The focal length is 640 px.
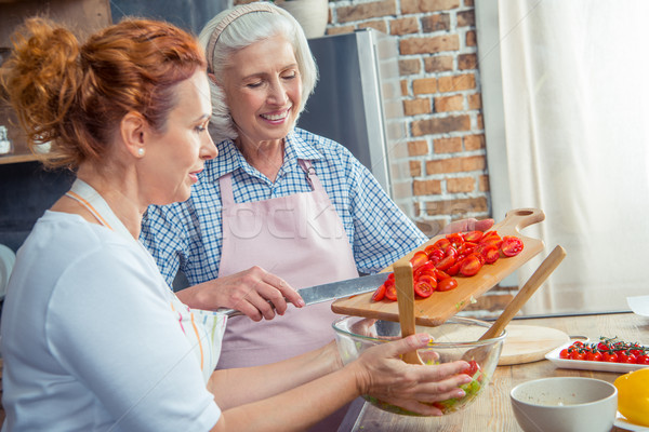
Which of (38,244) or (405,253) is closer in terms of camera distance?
(38,244)

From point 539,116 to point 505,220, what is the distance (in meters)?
1.11

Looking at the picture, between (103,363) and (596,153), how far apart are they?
1.92 metres

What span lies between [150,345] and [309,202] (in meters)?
0.63

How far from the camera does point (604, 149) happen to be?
2119 mm

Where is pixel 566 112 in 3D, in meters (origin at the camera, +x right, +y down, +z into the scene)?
(0.80, -0.34, 2.10)

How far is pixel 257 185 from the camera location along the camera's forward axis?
1199mm

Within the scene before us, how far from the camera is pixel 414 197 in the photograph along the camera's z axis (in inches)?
86.6

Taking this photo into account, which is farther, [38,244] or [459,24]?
[459,24]

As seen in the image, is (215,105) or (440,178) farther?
(440,178)

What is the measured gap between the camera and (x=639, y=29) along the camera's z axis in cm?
203

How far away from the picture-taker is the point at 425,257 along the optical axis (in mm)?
996

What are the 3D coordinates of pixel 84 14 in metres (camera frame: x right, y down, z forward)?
(-0.76, -0.64, 2.03)

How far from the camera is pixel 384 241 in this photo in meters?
1.25

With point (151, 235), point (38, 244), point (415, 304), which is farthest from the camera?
point (151, 235)

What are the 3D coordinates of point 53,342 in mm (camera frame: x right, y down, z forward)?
(-255, 120, 600)

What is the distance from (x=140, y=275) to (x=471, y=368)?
37 centimetres

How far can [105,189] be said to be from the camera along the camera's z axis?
2.38 ft

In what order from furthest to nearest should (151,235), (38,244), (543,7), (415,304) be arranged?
1. (543,7)
2. (151,235)
3. (415,304)
4. (38,244)

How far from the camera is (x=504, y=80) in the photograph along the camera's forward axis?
2.10 meters

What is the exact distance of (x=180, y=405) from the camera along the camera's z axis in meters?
0.61

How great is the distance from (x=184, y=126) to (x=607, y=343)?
0.61 m

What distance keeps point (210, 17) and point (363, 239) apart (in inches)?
44.1
